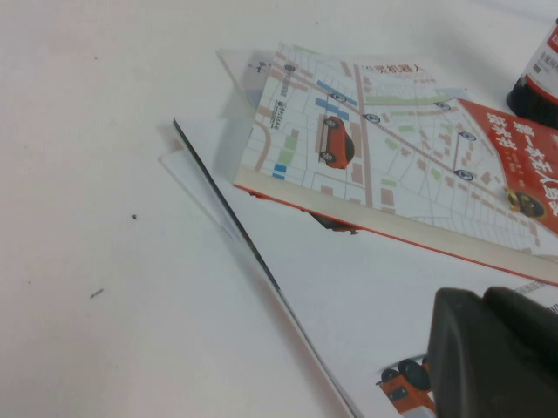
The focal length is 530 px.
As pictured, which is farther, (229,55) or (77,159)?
(229,55)

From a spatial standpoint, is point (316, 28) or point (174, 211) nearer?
point (174, 211)

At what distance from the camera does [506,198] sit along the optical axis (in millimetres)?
311

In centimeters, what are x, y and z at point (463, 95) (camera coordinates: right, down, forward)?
(14.1, -9.2, 41.3)

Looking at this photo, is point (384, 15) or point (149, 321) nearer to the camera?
point (149, 321)

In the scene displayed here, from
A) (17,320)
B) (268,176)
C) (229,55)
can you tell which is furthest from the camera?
(229,55)

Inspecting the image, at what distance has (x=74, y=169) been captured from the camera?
0.822 feet

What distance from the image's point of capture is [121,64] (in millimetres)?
324

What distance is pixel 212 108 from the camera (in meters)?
0.31

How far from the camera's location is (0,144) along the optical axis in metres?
0.25

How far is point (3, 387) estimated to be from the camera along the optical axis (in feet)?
0.57

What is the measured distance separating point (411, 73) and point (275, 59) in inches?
4.73

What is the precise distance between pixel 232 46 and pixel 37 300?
24.0 centimetres

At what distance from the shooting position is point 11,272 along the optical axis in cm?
20.4

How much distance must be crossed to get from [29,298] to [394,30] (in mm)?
388

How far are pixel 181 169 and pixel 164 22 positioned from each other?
6.36 inches

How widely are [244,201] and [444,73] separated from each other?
0.848 ft

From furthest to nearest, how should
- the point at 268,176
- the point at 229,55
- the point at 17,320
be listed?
the point at 229,55, the point at 268,176, the point at 17,320

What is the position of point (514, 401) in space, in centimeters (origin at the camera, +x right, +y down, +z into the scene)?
(3.2, 2.6, 7.3)

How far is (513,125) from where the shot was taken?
0.39 metres

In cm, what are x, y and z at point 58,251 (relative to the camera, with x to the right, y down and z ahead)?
(-9.0, 1.5, 21.5)

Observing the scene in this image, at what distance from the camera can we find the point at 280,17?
0.43 metres

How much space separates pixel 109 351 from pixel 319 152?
153 mm
